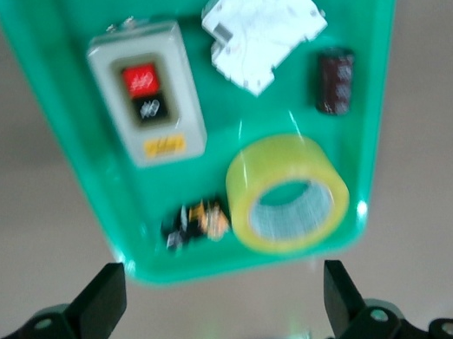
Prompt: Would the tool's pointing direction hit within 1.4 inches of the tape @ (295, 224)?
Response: nope

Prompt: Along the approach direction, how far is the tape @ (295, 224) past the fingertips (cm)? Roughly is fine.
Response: 18

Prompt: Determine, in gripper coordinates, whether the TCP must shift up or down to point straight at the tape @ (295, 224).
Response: down

